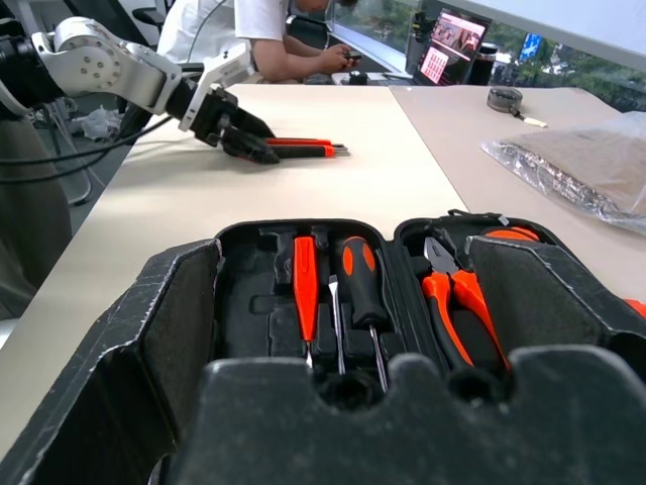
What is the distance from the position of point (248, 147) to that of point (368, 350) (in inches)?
11.63

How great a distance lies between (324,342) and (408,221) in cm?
14.3

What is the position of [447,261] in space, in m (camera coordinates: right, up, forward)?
(0.098, -0.015, 0.306)

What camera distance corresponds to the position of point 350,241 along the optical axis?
0.316 meters

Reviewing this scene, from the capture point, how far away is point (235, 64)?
0.460m

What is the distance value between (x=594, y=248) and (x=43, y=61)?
54.5 centimetres

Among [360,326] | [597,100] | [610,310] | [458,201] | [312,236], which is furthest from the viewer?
[597,100]

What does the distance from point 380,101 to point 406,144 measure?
6.95 inches

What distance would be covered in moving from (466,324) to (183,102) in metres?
0.365

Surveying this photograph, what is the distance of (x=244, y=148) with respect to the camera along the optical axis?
45.4cm

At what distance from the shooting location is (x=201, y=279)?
85 millimetres

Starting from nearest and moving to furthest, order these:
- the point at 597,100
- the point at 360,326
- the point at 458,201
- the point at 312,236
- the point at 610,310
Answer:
the point at 610,310
the point at 360,326
the point at 312,236
the point at 458,201
the point at 597,100

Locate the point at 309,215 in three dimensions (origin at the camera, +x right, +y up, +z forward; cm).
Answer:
(-1.1, 2.6, 40.5)

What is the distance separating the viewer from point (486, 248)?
0.095m

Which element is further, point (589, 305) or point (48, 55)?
point (48, 55)

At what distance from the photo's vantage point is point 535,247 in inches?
3.01

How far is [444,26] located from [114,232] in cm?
109.7

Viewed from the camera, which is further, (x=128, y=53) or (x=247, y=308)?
(x=128, y=53)

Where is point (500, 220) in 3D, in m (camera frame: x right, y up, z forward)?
(0.152, 0.017, 0.333)

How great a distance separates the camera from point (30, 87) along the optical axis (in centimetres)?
35.4

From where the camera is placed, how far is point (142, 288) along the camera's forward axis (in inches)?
2.62

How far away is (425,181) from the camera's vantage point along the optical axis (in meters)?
0.475
